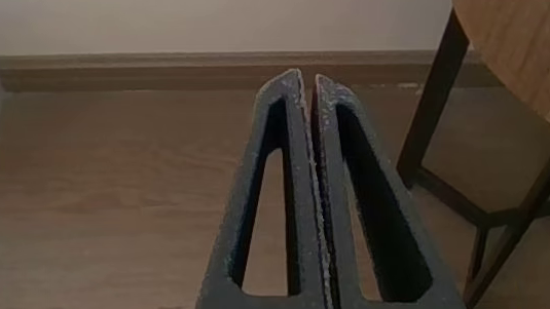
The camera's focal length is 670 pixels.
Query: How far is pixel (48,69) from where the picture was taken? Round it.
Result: 107 cm
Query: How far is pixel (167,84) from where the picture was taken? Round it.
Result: 111 cm
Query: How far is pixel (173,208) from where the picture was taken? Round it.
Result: 100 cm
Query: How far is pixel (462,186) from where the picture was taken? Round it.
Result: 101 cm
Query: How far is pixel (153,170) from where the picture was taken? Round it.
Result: 104 cm
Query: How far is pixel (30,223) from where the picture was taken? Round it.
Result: 99 cm
